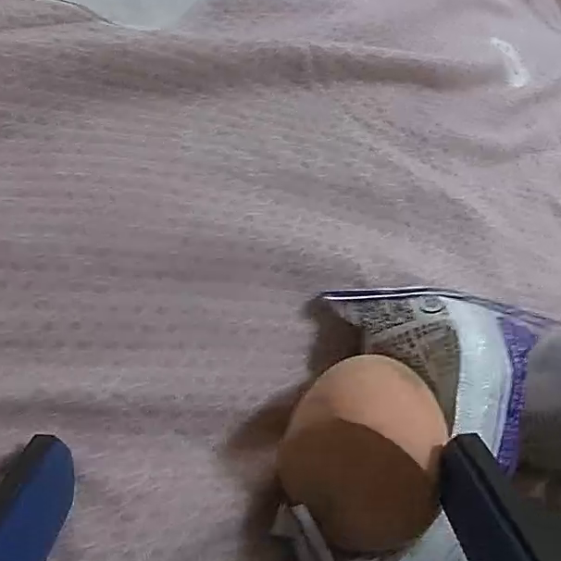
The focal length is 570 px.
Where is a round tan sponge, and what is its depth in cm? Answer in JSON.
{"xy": [365, 458], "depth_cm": 11.4}
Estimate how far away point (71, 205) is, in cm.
13.4
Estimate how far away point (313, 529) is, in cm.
12.2
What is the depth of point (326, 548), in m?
0.122
